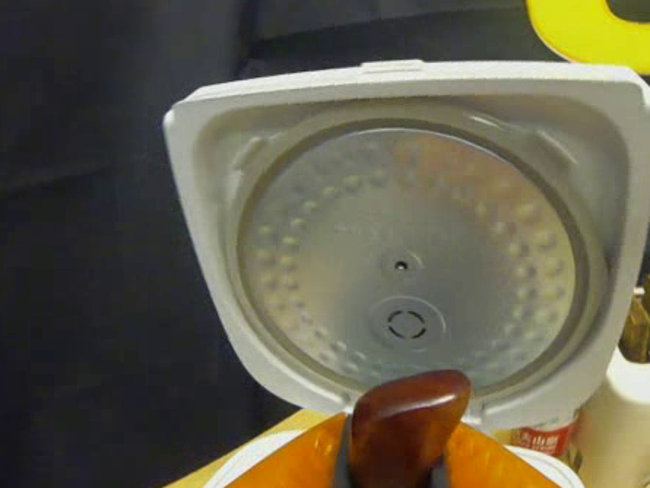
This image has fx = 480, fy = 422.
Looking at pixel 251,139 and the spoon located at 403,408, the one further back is pixel 251,139.
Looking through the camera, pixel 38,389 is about 71 centimeters away.
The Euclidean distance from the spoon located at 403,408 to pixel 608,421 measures 32 centimeters.
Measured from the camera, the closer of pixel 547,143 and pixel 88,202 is pixel 547,143.
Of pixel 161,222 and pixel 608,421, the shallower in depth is pixel 608,421.
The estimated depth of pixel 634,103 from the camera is 15 centimeters.
